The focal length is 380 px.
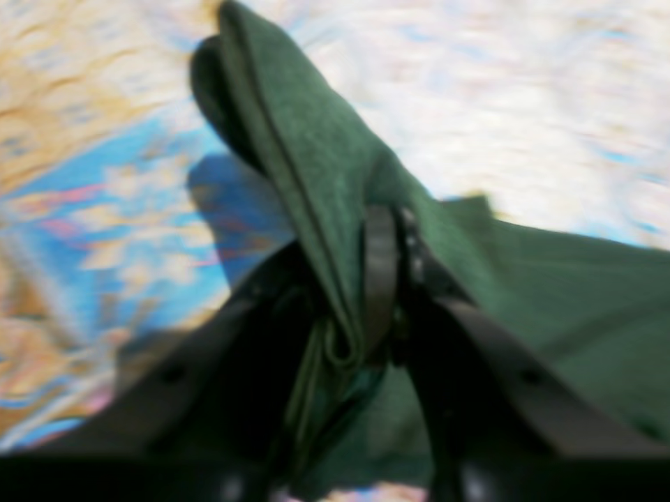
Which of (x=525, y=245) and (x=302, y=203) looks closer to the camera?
(x=302, y=203)

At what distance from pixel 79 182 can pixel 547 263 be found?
0.23 metres

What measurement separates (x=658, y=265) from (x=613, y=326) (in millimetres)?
50

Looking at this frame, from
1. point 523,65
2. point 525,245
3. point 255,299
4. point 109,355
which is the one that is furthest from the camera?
point 523,65

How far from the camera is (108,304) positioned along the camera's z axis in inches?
6.89

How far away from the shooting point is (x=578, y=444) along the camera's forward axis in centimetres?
4.7

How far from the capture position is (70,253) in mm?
174

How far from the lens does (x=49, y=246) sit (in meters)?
0.17

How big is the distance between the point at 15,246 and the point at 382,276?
6.55 inches

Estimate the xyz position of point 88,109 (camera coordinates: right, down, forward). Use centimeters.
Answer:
(-11.2, -6.5, 18.1)

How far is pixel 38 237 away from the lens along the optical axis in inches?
6.80

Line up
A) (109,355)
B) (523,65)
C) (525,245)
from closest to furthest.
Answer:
(109,355) → (525,245) → (523,65)

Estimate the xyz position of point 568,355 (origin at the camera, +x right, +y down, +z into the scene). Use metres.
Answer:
(0.122, 0.055, 0.189)

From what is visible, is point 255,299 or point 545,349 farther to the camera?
point 545,349

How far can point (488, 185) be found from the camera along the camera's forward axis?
8.30 inches

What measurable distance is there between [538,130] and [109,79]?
9.01 inches

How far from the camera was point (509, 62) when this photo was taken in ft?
0.72

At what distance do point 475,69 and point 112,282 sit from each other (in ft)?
0.72

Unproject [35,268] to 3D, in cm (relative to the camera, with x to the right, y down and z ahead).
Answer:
(-12.9, 0.7, 17.1)

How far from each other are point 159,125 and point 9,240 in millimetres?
80

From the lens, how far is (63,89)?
0.18 metres

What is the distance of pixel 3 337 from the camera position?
0.17 meters

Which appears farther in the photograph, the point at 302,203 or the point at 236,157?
the point at 236,157
